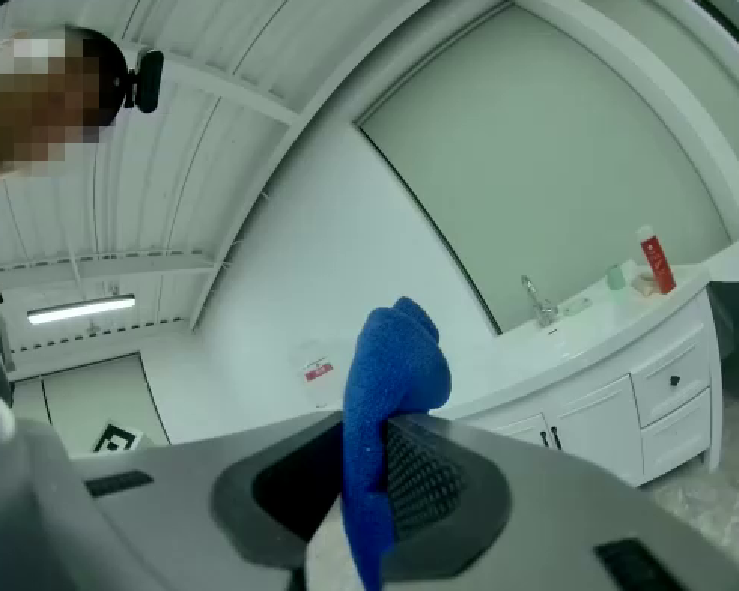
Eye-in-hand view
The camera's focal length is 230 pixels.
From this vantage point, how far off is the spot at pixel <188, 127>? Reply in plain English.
Close to 1.15 meters.

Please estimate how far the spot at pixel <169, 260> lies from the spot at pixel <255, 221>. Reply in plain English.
About 1.14 meters apart.

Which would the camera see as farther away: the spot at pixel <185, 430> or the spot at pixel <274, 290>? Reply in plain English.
The more distant is the spot at pixel <185, 430>.

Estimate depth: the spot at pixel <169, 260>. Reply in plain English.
Close to 2.03 meters.

